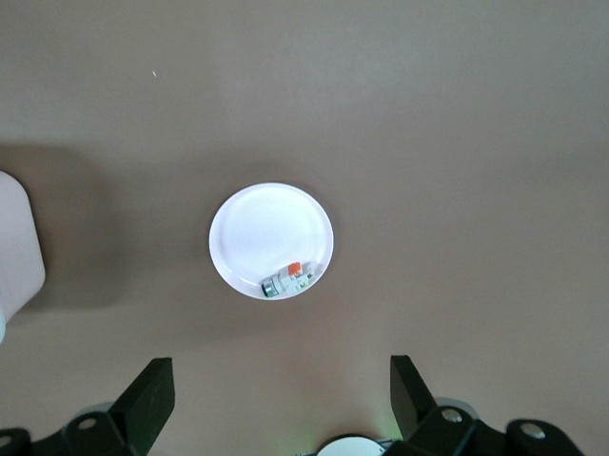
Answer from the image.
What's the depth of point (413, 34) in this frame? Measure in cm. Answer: Close to 49.1 centimetres.
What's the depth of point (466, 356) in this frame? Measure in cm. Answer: Close to 66.0 centimetres.
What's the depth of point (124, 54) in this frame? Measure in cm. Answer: Close to 47.5 centimetres.
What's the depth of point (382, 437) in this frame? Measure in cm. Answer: Close to 70.5 centimetres.
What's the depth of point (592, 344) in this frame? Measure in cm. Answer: Close to 67.1 centimetres.
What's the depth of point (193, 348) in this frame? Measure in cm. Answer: Close to 61.5 centimetres.
